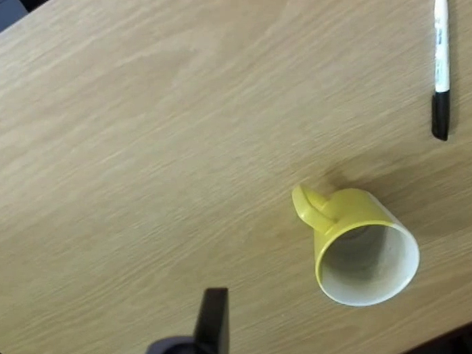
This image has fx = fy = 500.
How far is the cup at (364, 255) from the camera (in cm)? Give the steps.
True span ≈ 12.2 cm
Edges: (344, 189), (379, 303)
Apparent span = √((379 − 344)² + (303 − 189)²) = 119 px
Distance from the camera = focal length × true span ÷ apparent span = 500 × 12.2 ÷ 119 = 51.3 cm
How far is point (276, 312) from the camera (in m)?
0.63
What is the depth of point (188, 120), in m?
0.49
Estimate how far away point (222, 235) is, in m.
0.56
